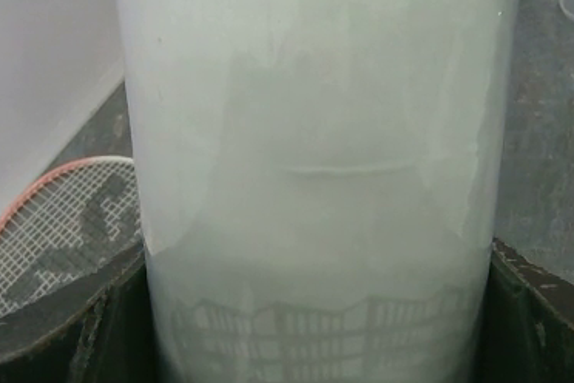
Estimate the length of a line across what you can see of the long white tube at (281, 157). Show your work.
Real size ≈ 5.7 cm
Edge pixels: (136, 157), (499, 157)
Size in pixels = 499 - 136 = 363 px
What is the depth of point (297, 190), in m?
0.084
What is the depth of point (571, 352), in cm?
7.7
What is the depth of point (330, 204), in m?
0.085
